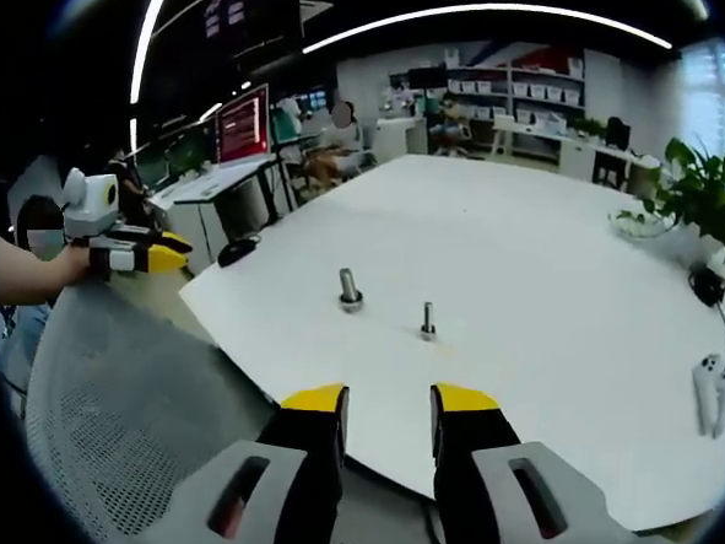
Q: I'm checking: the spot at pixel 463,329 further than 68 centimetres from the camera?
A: No
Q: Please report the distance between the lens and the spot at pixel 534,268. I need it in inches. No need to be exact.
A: About 16 inches
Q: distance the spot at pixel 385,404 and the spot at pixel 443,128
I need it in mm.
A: About 4486 millimetres
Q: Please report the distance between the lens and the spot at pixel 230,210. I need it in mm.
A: About 2153 millimetres
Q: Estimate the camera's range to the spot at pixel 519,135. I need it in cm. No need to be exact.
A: About 371 centimetres
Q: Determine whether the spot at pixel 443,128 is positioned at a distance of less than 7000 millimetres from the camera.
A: Yes
